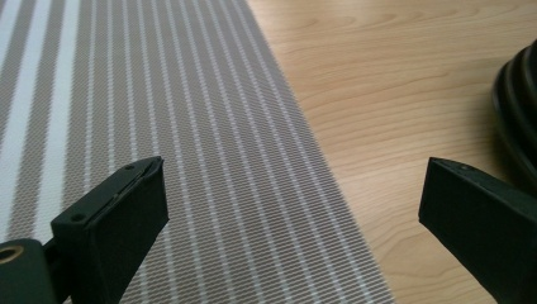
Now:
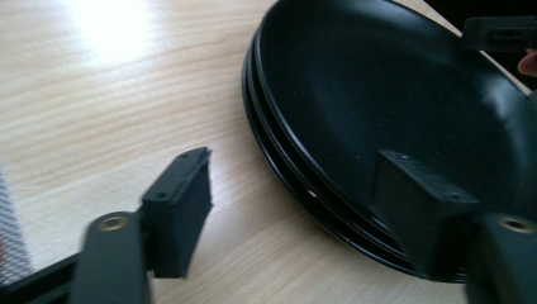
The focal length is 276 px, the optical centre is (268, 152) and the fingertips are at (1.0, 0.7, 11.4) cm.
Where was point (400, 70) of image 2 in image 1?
out of view
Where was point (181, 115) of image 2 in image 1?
[428, 135]
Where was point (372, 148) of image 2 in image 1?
out of view
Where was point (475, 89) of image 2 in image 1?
out of view
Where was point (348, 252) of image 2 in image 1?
out of view
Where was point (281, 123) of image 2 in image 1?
out of view
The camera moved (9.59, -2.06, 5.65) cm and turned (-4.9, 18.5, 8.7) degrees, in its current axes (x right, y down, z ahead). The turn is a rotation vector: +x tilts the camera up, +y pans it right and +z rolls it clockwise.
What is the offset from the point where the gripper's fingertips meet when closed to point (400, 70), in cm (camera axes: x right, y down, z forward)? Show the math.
In image 1: out of view, so can't triangulate
Depth by eye: about 21.7 cm
Right of the camera = (x - centre x) * depth / focal length = (400 - 268) * 21.7 / 276 = 10.4 cm
Down from the camera = (y - centre y) * depth / focal length = (70 - 152) * 21.7 / 276 = -6.4 cm
Offset = (right, down, depth) - fingertips = (10.4, -6.4, 21.7) - (1.0, 0.7, 11.4) = (9.4, -7.1, 10.3) cm
Would the fingertips close on that exact spot? no
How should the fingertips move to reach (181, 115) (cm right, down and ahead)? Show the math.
In image 1: (428, 135)
Lens distortion: small
Without the rotation = (428, 135) rotated by (4.9, -18.5, -8.7) degrees = (321, 99)
Disparity in x = 321 - 181 = 140 px
Pixels from centre = 321 - 268 = 53 px
Depth = (focal length * move right - pixels from centre * move ahead) / disparity = (276 * 9.59 - 53 * 5.65) / 140 = (2646.84 - 299.45) / 140 = 2347.39 / 140 = 16.8 cm
Right of the camera = (x - centre x) * depth / focal length = (181 - 268) * 16.8 / 276 = -5.3 cm
Down from the camera = (y - centre y) * depth / focal length = (115 - 152) * 16.8 / 276 = -2.3 cm
Offset = (right, down, depth) - fingertips = (-5.3, -2.3, 16.8) - (1.0, 0.7, 11.4) = (-6.3, -3.0, 5.4) cm
Would the fingertips close on that exact spot? no
